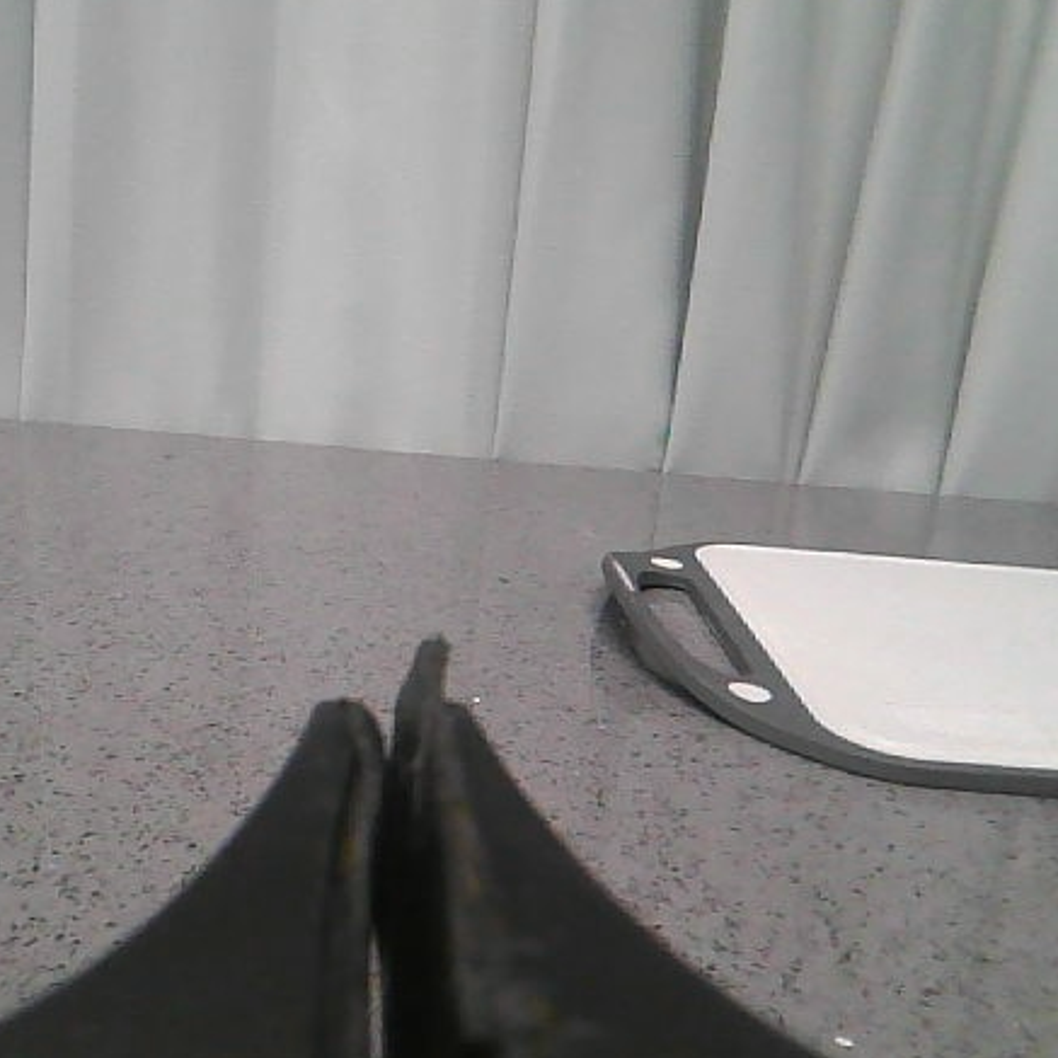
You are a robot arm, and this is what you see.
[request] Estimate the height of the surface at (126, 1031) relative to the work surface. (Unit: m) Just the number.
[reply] 0.131
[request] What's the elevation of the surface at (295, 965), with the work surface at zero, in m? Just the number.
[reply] 0.130
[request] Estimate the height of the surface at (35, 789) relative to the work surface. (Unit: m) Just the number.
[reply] 0.000
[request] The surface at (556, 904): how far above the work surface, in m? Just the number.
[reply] 0.129
